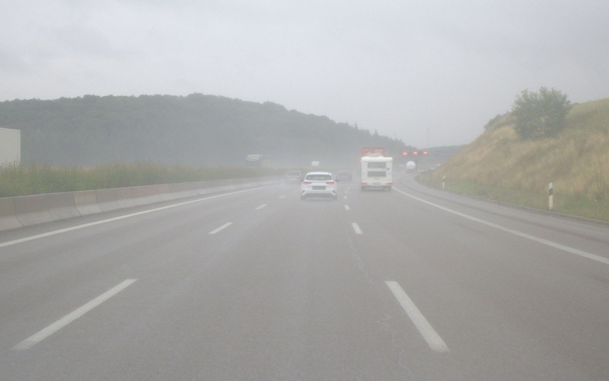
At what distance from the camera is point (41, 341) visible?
10477mm

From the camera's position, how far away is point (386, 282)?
1606cm

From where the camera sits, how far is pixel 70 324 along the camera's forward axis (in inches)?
458

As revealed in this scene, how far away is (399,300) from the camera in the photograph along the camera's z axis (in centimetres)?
1386

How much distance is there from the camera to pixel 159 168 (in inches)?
2215

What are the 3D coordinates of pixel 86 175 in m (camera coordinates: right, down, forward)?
(-7.34, -0.52, 40.12)

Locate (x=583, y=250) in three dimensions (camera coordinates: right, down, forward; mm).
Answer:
(5371, 1140, 22847)

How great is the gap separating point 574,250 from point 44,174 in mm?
17747

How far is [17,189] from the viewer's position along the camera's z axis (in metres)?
29.9

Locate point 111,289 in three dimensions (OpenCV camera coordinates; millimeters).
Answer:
(-2435, 1242, 15023)

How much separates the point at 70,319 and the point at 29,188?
1970cm

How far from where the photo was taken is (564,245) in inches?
951

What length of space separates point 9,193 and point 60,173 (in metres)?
7.53

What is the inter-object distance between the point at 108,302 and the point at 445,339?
4.36 m

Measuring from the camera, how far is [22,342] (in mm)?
10480

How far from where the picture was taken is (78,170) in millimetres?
39337
